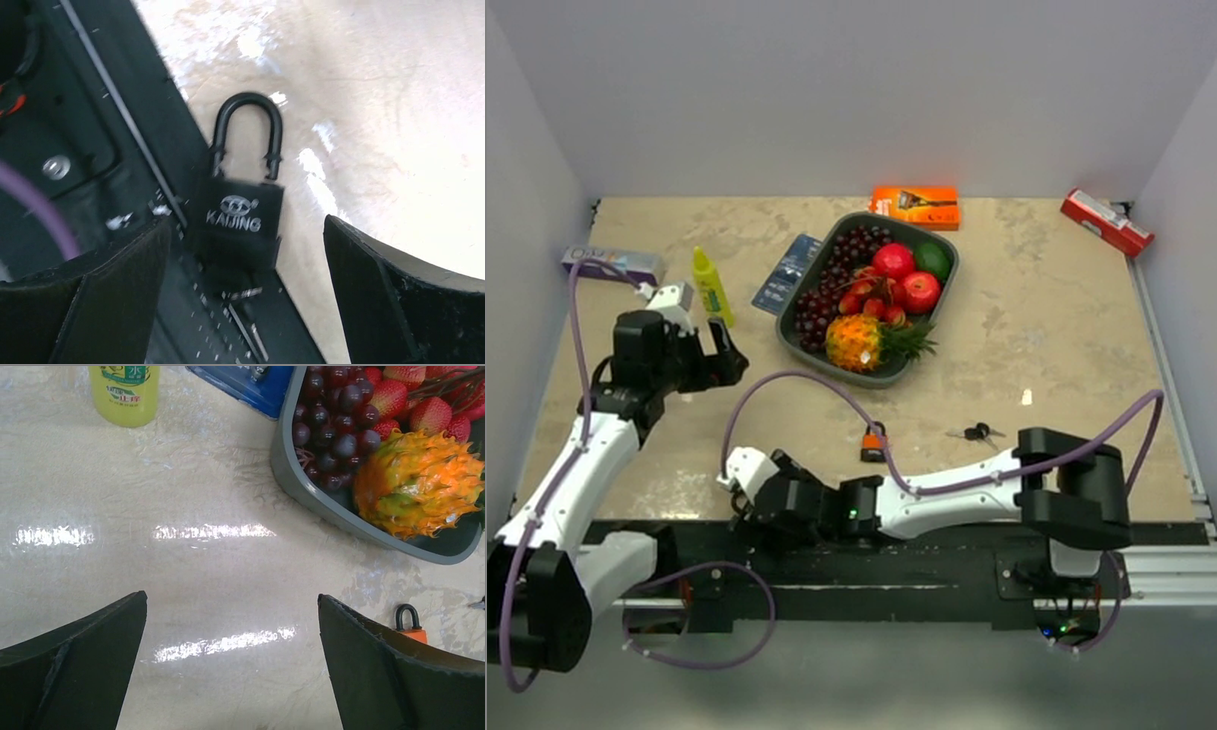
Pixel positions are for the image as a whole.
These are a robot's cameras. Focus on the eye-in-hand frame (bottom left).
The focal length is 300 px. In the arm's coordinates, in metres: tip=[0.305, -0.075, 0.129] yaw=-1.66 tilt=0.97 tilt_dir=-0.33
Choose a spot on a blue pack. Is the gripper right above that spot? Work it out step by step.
Blue pack: at (242, 385)
Spot straight below the gripper: (190, 589)
Offset right in the image ~ 0.046 m
Offset up in the image ~ 0.196 m
Image right, in the arm's axes = (cos(yaw), sin(yaw)) = (cos(-1.66), sin(-1.66)) = (-0.089, -0.996)
Image up, in the arm's axes = (-sin(yaw), cos(yaw)) = (0.996, -0.089)
Move = offset right * image right + offset up * image up = 0.046 * (-0.089, -0.996) + 0.196 * (0.996, -0.089) = (0.191, -0.063) m
New position = tip + move = (0.305, -0.075) + (0.191, -0.063) = (0.496, -0.138) m
Distance to move = sqrt(0.191**2 + (-0.063)**2) = 0.201 m
Lined up (within 0.02 m)? 0.201 >= 0.02, so no
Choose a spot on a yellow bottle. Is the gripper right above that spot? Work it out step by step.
Yellow bottle: at (125, 393)
Spot straight below the gripper: (190, 589)
Offset right in the image ~ -0.056 m
Offset up in the image ~ 0.137 m
Image right, in the arm's axes = (cos(yaw), sin(yaw)) = (cos(-1.66), sin(-1.66)) = (-0.089, -0.996)
Image up, in the arm's axes = (-sin(yaw), cos(yaw)) = (0.996, -0.089)
Move = offset right * image right + offset up * image up = -0.056 * (-0.089, -0.996) + 0.137 * (0.996, -0.089) = (0.141, 0.044) m
New position = tip + move = (0.305, -0.075) + (0.141, 0.044) = (0.446, -0.031) m
Distance to move = sqrt(0.141**2 + 0.044**2) = 0.148 m
Lined up (within 0.02 m)? 0.148 >= 0.02, so no
